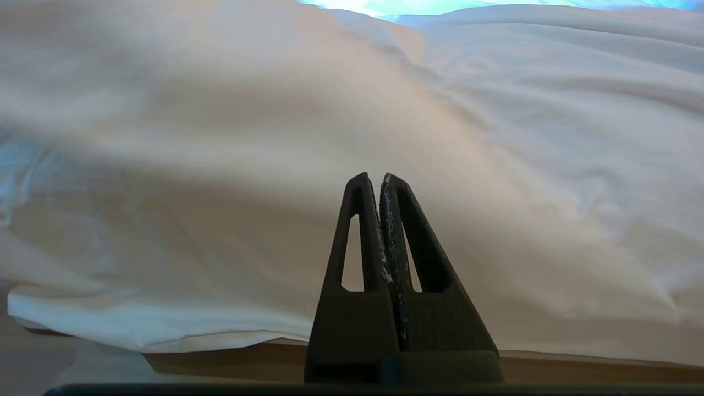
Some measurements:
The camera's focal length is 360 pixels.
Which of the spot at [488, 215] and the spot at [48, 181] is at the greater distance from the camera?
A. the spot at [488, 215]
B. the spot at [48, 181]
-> B
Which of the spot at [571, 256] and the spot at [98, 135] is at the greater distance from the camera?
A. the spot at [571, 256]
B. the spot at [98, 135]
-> B
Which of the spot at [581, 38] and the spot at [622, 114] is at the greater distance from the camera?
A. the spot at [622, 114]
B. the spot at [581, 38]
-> B
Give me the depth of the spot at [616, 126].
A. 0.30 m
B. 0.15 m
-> A
